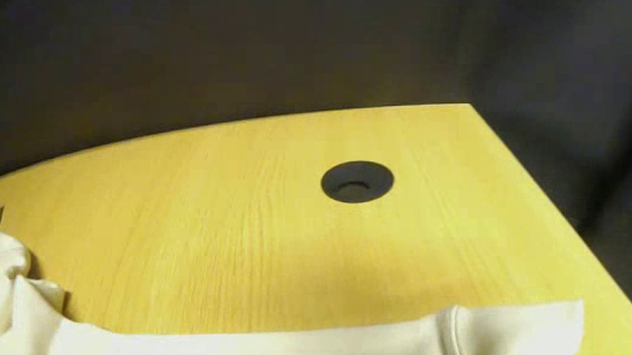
Can you measure the point at (228, 250) to the point at (535, 235) in inches? Round it. Answer in JSON.
Answer:
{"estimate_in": 7}
distance from camera to the point at (544, 9) in inches? Round it. Answer in JSON.
Answer:
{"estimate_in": 12}
How far away from the viewer does the point at (477, 225) sit in inches? Round it. Answer in JSON.
Answer:
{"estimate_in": 9}
Need depth of the point at (311, 242) from the camera. I need it in inches. Round it. Answer in JSON.
Answer:
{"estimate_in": 9}
Is the point at (542, 141) farther from the camera than the point at (535, 235), or is it the other way around? Answer in JSON.
Answer:
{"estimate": "point at (542, 141)"}
Compute the depth of the point at (543, 262) in camera coordinates. I need it in inches. Round it. Answer in JSON.
Answer:
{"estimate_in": 7}
please estimate depth for the point at (228, 250)
I need it in inches. Round it. Answer in JSON.
Answer:
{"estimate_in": 9}
How much distance lies between the point at (542, 141) and the point at (477, 225), point to point in inches? Round it. Answer in JSON.
Answer:
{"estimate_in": 10}
